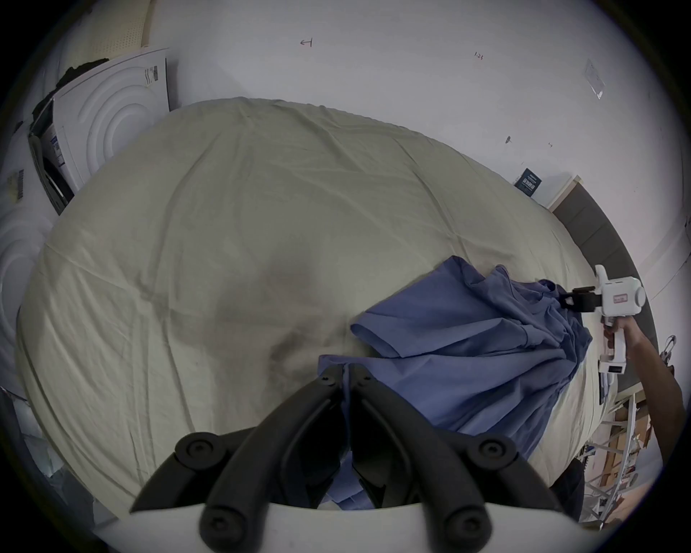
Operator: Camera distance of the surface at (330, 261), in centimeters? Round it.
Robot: About 22cm.
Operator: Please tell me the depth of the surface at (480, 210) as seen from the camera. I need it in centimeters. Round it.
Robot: About 39cm.
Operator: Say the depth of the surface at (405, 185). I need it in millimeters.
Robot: About 344mm.
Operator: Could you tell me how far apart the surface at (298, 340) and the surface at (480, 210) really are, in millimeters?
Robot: About 470mm.
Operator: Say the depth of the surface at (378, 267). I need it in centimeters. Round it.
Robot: About 23cm.
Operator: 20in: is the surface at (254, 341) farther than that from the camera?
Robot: No.
